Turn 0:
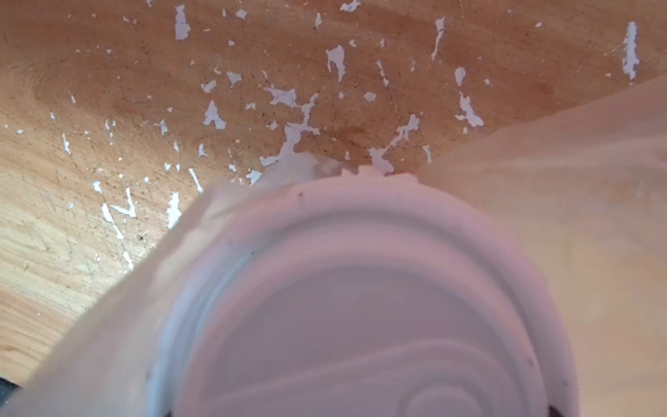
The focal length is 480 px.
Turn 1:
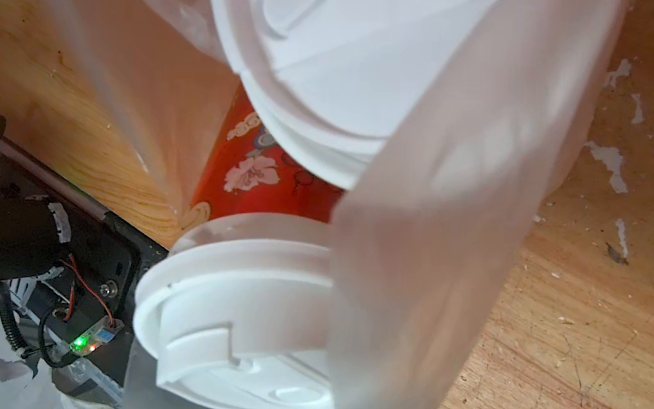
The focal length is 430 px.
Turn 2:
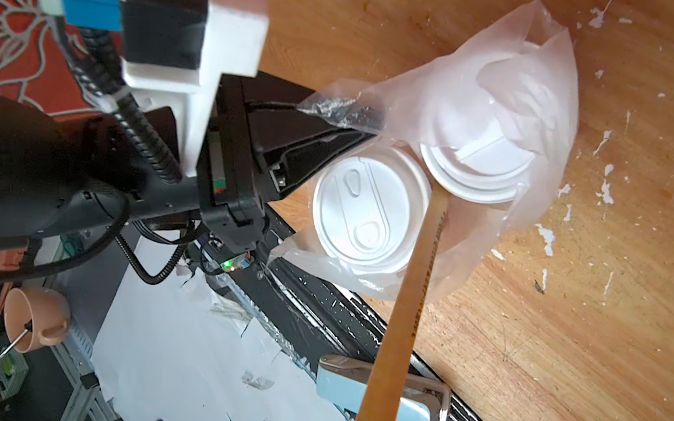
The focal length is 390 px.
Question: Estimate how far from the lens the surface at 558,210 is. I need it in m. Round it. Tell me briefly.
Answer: Looks like 0.37 m.

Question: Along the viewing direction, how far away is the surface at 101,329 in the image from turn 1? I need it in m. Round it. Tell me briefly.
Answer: Roughly 0.36 m.

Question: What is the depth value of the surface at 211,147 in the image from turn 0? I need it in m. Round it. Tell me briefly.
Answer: Roughly 0.29 m.

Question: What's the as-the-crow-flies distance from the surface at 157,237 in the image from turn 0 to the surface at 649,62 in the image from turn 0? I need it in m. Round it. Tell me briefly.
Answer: About 0.29 m, straight-line.

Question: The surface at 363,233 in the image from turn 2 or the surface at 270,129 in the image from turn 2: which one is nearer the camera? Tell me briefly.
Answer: It looks like the surface at 270,129 in the image from turn 2 is nearer.

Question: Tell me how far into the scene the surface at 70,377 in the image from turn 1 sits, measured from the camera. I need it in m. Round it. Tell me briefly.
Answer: Estimated at 0.39 m.

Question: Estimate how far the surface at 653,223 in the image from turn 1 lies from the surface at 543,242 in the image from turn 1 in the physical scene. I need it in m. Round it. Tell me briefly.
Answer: Close to 0.05 m.

